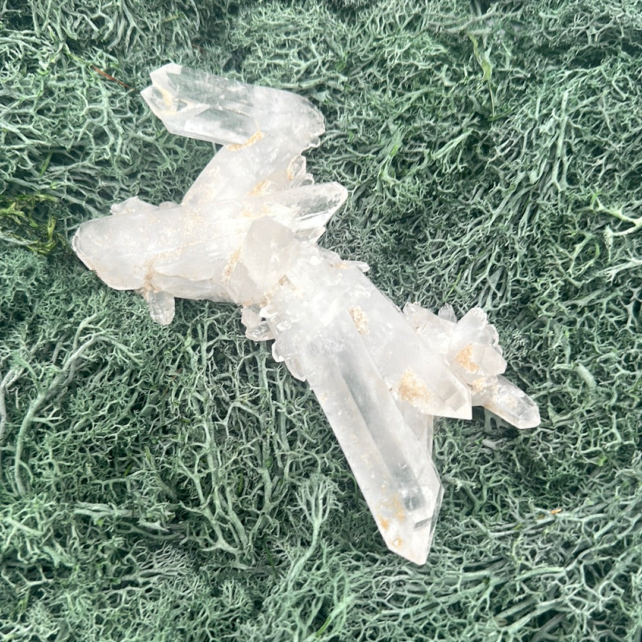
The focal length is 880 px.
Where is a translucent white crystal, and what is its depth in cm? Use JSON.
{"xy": [304, 291], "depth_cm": 20.2}
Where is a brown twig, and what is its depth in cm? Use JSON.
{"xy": [110, 77], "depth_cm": 21.8}
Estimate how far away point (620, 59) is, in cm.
21.1
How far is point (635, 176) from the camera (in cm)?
20.8
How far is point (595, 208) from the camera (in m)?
0.20
